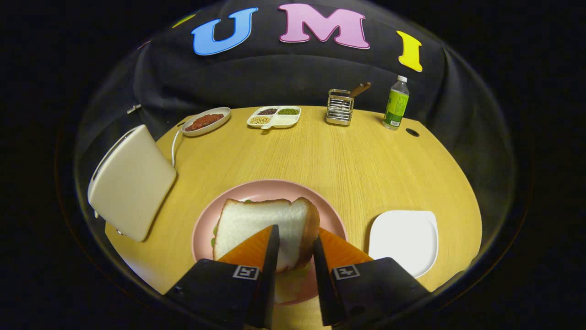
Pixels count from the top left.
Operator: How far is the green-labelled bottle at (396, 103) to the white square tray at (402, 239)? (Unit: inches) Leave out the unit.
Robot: 16.2
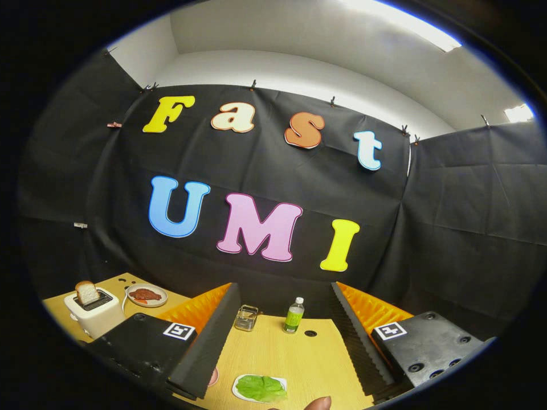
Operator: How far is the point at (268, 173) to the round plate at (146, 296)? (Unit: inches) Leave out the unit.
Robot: 34.5
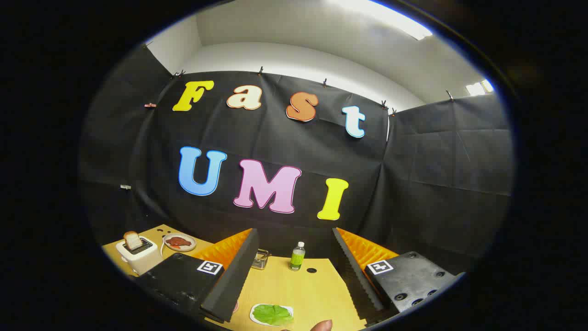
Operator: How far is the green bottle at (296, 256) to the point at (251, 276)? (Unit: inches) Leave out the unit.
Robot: 9.9
